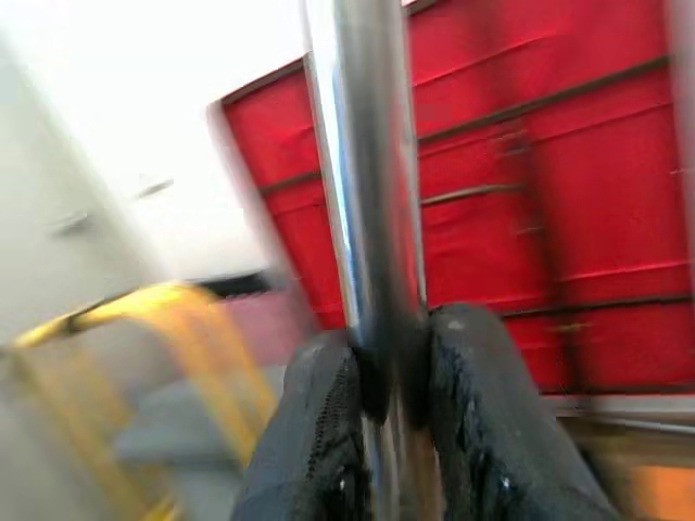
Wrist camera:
Prompt: what depth is pixel (338, 392) at
I need it in mm. Digits only.
Response: 73

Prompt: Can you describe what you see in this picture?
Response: Two black gripper fingers are around a shiny metal pole, with a red panel crossed by dark bars behind it and a blurry yellow frame on the left.

Prompt: Please determine how far apart the pole near (363, 185) and pixel (400, 118) are. I need it in mm. Digits only.
Response: 13

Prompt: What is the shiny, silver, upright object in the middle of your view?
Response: It is a smooth metal pole.

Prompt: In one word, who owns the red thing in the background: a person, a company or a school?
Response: Unknown

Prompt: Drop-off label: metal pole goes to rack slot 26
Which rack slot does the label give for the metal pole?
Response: Rack slot 26

Prompt: Depth estimate for the pole near (363, 185), please. I need it in mm. Digits only.
Response: 78

Prompt: How far from the camera would you say pixel (374, 388) is? I need it in mm. Digits only.
Response: 90

